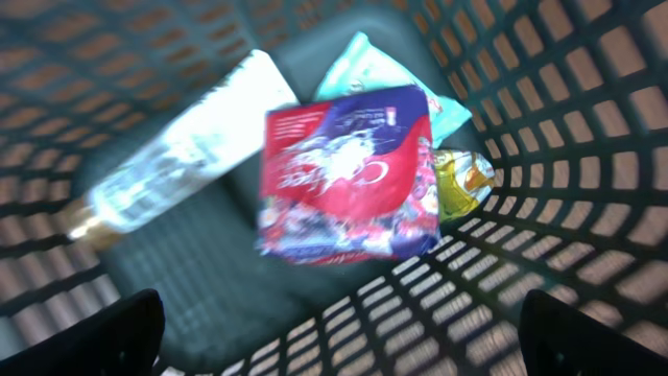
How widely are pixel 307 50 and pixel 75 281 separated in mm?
278

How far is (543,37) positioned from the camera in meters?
0.211

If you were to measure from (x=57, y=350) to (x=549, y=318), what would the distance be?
102 mm

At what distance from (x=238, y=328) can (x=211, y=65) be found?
23.9 centimetres

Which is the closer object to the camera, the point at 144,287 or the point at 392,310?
the point at 392,310

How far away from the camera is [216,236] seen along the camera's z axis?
0.319 meters

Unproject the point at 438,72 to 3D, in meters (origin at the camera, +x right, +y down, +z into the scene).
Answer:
(0.098, -0.111, 0.321)

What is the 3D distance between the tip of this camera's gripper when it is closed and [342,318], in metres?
0.198

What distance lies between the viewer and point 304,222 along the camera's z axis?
23.4cm

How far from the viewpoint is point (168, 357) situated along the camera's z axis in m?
0.308

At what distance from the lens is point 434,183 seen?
8.93 inches

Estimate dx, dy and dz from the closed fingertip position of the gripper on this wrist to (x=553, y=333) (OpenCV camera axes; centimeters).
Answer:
(4.9, -0.2, -2.1)

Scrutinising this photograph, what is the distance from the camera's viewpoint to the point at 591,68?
19.5 centimetres

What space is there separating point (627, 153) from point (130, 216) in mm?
350

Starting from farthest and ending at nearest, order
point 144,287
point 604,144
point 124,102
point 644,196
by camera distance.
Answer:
point 144,287 → point 124,102 → point 604,144 → point 644,196

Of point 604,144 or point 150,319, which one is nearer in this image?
point 150,319

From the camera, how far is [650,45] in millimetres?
165

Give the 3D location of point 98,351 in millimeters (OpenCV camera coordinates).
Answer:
(-50, 34, 71)

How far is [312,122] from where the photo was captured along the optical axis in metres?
0.256

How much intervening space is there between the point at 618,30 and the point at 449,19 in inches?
5.05

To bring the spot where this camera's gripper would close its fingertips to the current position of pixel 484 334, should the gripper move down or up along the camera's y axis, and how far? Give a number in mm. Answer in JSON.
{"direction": "down", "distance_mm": 44}

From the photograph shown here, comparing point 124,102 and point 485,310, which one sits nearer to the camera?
point 485,310

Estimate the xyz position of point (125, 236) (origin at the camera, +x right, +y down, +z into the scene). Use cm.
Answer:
(-19.5, 4.4, 31.2)

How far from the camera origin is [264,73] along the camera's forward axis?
30.0cm

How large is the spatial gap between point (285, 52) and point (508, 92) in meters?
0.197

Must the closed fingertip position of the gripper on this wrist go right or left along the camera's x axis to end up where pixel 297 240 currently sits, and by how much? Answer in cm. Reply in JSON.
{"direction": "left", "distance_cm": 2.5}

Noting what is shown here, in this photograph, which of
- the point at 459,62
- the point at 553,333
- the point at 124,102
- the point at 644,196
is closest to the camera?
the point at 553,333
